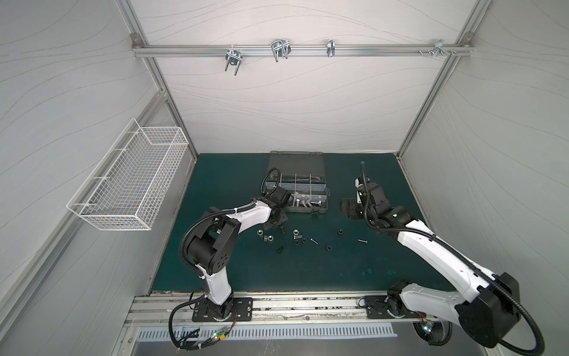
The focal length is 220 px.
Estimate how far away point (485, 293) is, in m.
0.40
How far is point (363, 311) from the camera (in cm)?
75.0
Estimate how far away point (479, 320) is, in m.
0.41
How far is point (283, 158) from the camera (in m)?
1.25
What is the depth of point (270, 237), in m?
0.92
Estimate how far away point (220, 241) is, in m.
0.48
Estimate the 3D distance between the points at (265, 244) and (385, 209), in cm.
51.6
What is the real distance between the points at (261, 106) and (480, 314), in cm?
100.1
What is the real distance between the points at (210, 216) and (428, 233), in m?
0.51
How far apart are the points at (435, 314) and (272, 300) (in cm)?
50.1
